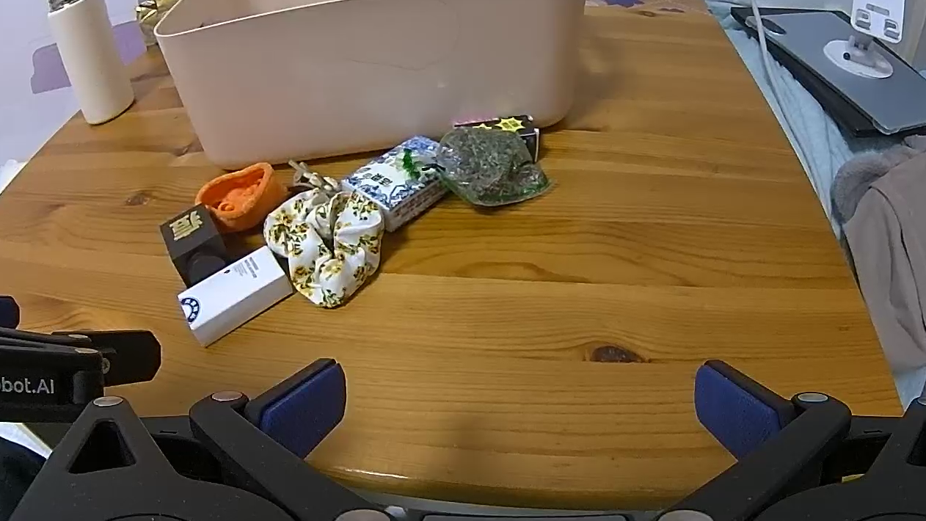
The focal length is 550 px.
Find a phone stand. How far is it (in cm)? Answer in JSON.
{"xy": [862, 68], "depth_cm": 57.1}
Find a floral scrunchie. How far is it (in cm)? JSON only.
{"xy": [330, 241], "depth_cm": 28.3}
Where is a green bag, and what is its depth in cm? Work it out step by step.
Pixel: (491, 167)
Edge pixels: (460, 127), (510, 203)
Size in the image = sqrt((510 - 460)^2 + (203 - 127)^2) = 91 px
Real size ≈ 5.5 cm
Depth = focal length * real size / size in the image = 550 * 5.5 / 91 = 33.2 cm
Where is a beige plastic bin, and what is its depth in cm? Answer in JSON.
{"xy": [378, 53], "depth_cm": 30.3}
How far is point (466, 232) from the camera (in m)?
0.308
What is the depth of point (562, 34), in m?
0.326
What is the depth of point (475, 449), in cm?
21.2
